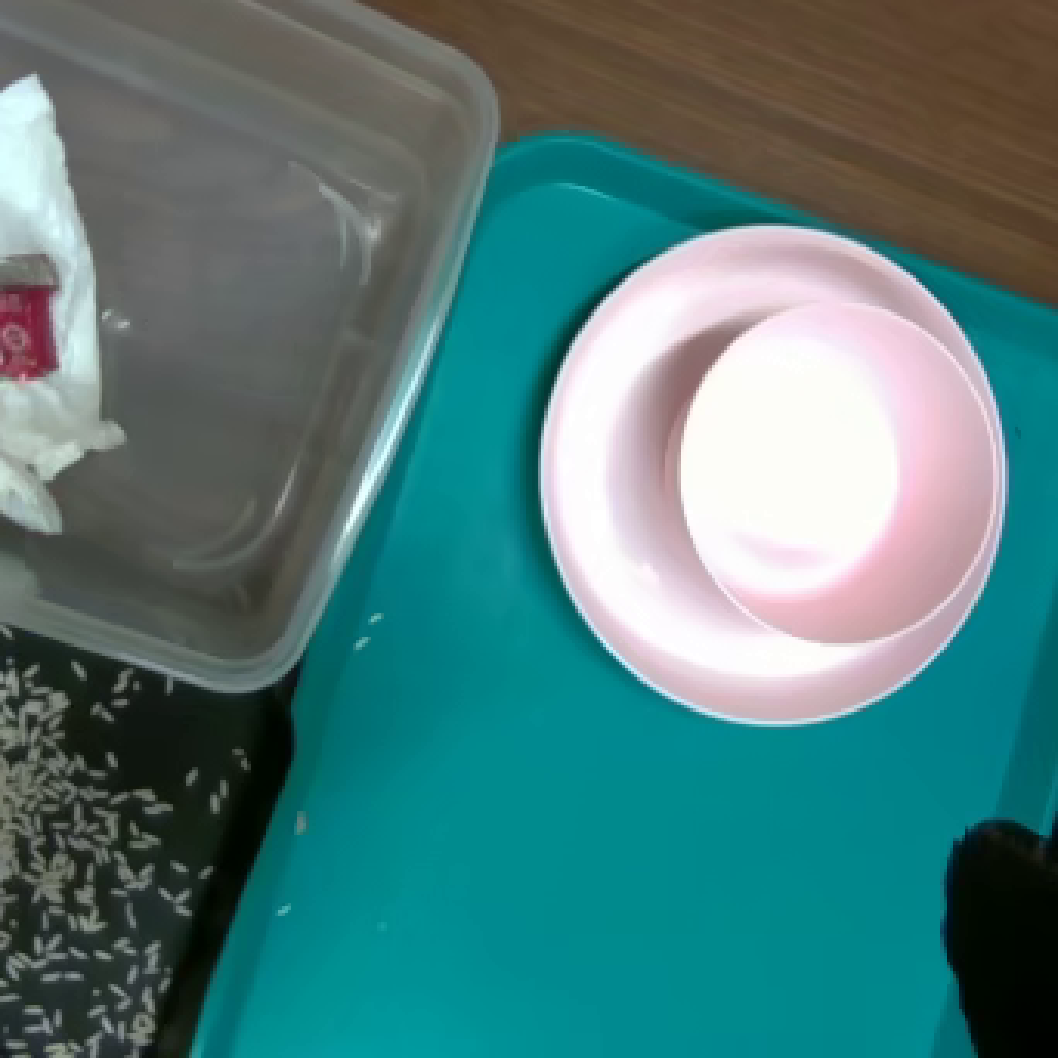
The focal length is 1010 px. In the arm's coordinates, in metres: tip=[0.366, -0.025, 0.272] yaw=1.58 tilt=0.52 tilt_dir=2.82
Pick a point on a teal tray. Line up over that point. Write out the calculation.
Teal tray: at (583, 870)
Spot straight below the gripper: (329, 618)
Offset right in the picture ≈ 0.097 m
Offset up in the picture ≈ -0.096 m
Picture right, in the arm's axes = (cos(yaw), sin(yaw)) = (cos(1.58), sin(1.58)) = (-0.009, 1.000)
Picture up, in the arm's axes = (-sin(yaw), cos(yaw)) = (-1.000, -0.009)
Move = offset right * picture right + offset up * picture up = 0.097 * (-0.009, 1.000) + (-0.096) * (-1.000, -0.009) = (0.095, 0.098) m
Goal = tip + move = (0.366, -0.025) + (0.095, 0.098) = (0.461, 0.073) m
Length of the move = sqrt(0.095^2 + 0.098^2) = 0.136 m
Lined up to begin with (within 0.02 m)? 0.136 >= 0.02, so no
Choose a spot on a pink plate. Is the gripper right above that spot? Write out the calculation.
Pink plate: at (734, 669)
Spot straight below the gripper: (329, 618)
Offset right in the picture ≈ 0.153 m
Offset up in the picture ≈ -0.019 m
Picture right, in the arm's axes = (cos(yaw), sin(yaw)) = (cos(1.58), sin(1.58)) = (-0.009, 1.000)
Picture up, in the arm's axes = (-sin(yaw), cos(yaw)) = (-1.000, -0.009)
Move = offset right * picture right + offset up * picture up = 0.153 * (-0.009, 1.000) + (-0.019) * (-1.000, -0.009) = (0.018, 0.153) m
Goal = tip + move = (0.366, -0.025) + (0.018, 0.153) = (0.384, 0.128) m
Length of the move = sqrt(0.018^2 + 0.153^2) = 0.154 m
Lined up (within 0.02 m)? 0.154 >= 0.02, so no
